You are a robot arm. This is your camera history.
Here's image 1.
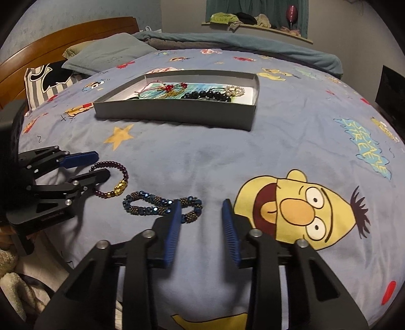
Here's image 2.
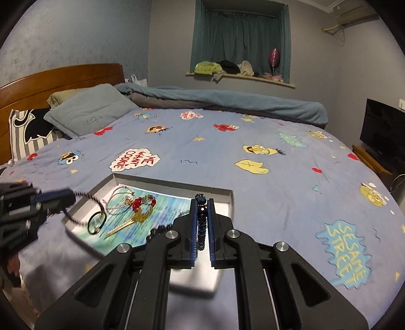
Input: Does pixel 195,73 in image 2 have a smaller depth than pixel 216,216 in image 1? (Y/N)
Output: N.
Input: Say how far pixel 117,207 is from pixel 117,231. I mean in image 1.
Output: Around 0.027 m.
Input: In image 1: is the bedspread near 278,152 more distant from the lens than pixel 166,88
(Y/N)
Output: N.
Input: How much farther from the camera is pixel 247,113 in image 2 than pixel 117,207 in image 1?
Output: 0.928 m.
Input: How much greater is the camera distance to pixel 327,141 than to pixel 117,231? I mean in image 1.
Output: Around 0.045 m.
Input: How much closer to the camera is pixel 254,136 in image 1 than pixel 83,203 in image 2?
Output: 0.088 m.
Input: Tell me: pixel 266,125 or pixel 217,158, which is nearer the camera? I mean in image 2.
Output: Pixel 217,158.
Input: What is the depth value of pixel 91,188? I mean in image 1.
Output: Around 0.154 m.
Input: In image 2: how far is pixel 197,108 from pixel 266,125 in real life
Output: Around 0.558 m.
